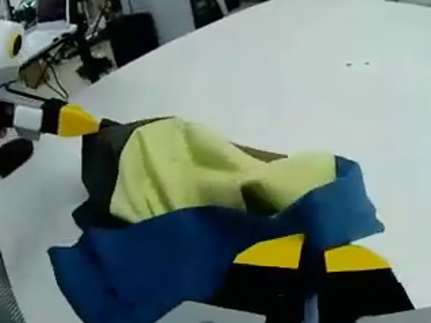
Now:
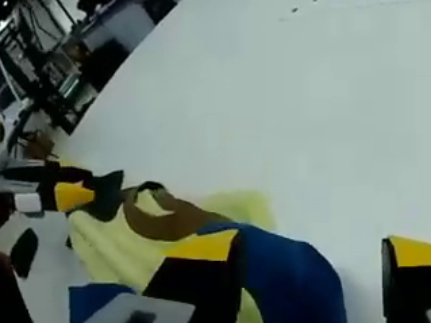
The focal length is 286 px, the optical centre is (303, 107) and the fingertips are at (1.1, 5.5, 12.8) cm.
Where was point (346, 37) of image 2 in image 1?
[381, 99]
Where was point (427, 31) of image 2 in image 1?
out of view
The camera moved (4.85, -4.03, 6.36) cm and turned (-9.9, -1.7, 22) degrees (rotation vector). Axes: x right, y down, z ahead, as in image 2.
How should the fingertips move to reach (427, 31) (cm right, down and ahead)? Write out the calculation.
In image 1: out of view, so can't triangulate
Depth by eye ≈ 26.8 cm
Right of the camera ≈ 12.8 cm
Down from the camera ≈ -7.8 cm
From the fingertips = (right, down, depth) - fingertips = (12.8, -7.8, 26.8) - (1.1, 5.5, 12.8) = (11.7, -13.3, 14.0) cm
Would the fingertips close on that exact spot? no
